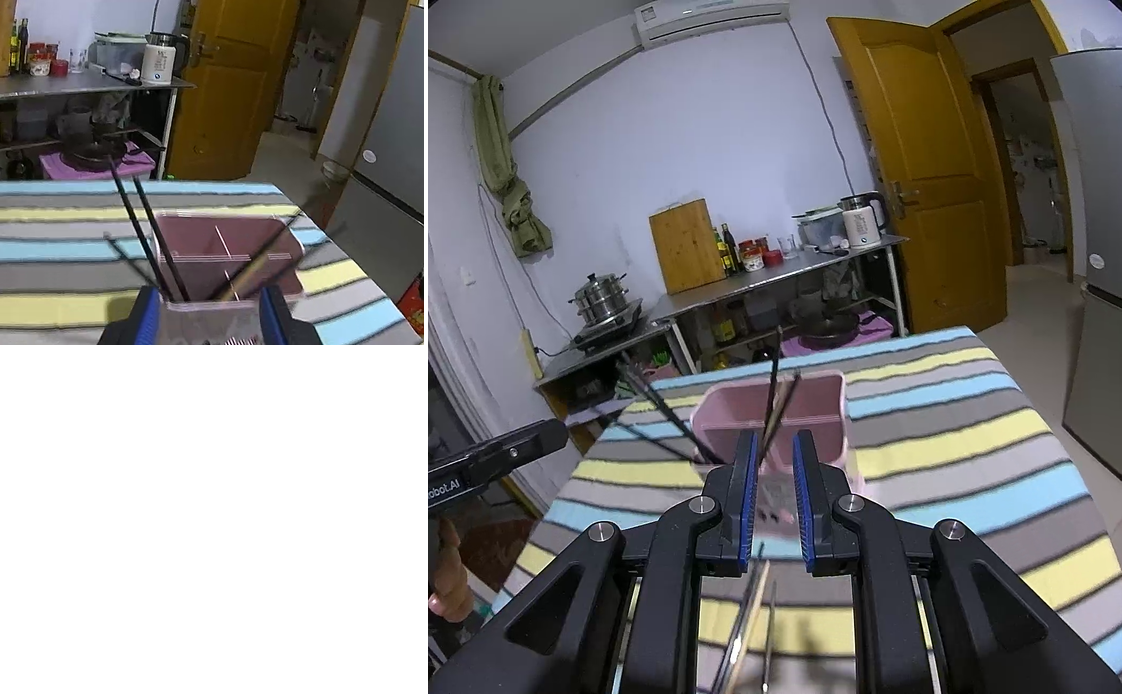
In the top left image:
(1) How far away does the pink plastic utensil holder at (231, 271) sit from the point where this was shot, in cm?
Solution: Around 30.2 cm
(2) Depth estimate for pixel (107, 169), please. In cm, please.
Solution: Around 142.1 cm
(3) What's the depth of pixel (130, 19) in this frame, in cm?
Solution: Around 160.6 cm
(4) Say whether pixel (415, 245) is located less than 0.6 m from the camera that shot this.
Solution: No
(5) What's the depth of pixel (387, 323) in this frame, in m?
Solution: Around 0.396 m
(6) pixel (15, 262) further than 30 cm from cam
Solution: Yes
